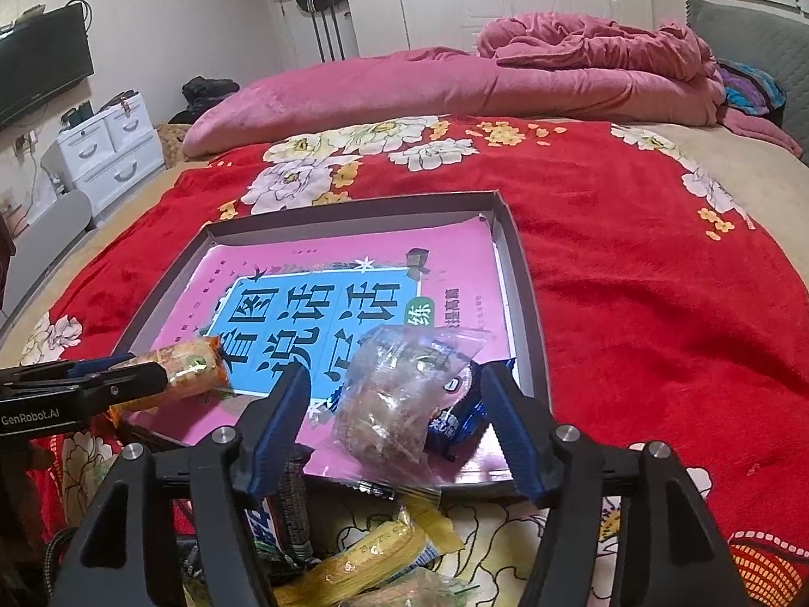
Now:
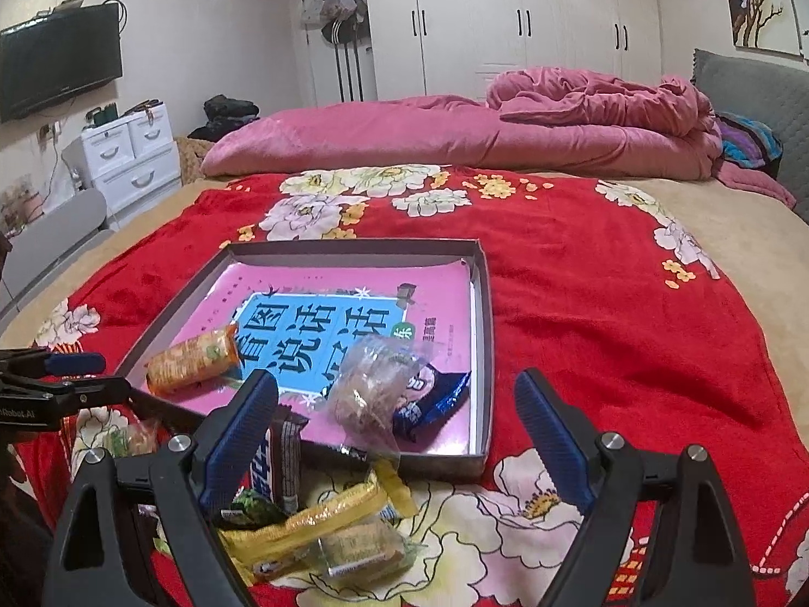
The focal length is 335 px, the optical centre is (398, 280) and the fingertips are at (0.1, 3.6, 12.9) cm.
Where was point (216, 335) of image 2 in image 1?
[196, 339]
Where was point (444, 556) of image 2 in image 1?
[501, 597]
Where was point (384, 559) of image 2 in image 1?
out of view
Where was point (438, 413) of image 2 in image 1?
[479, 418]
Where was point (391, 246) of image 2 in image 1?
[394, 206]
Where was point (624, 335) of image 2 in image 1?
[680, 296]
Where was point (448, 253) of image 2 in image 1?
[462, 208]
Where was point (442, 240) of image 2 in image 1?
[453, 194]
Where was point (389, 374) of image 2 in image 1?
[416, 386]
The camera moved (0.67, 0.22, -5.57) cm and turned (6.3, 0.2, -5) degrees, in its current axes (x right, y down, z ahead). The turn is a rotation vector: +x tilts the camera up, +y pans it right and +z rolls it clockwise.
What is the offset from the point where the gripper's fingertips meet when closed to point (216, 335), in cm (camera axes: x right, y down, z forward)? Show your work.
In image 1: (196, 339)
Lens distortion: too large to triangulate
Depth by eye ~ 24.7 cm
Right of the camera ~ -15.2 cm
Down from the camera ~ 4.6 cm
Offset = (right, down, depth) - fingertips = (-15.2, 4.6, 24.7) - (0.1, 3.6, 12.9) = (-15.3, 1.0, 11.8) cm
Would closing now pinch that exact spot? no
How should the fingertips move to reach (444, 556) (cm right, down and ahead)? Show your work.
In image 1: (501, 597)
Lens distortion: too large to triangulate
Depth by eye ~ 12.8 cm
Right of the camera ~ 2.4 cm
Down from the camera ~ 14.2 cm
Offset = (right, down, depth) - fingertips = (2.4, 14.2, 12.8) - (0.1, 3.6, 12.9) = (2.3, 10.6, -0.1) cm
Would closing now pinch that exact spot? no
